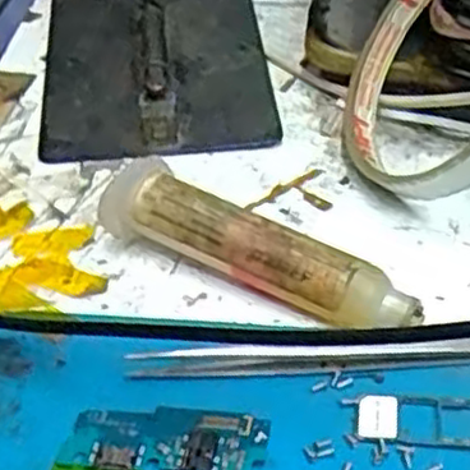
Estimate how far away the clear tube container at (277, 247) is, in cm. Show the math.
Opposite edges: (114, 175), (417, 325)
Physical span ≈ 9.0 cm
Span in pixels = √((417 − 114)² + (325 − 175)²) = 338 px
Focal length ≈ 850 px
Depth = focal length × physical span ÷ span in pixels = 850 × 9.0 ÷ 338 = 22.6 cm
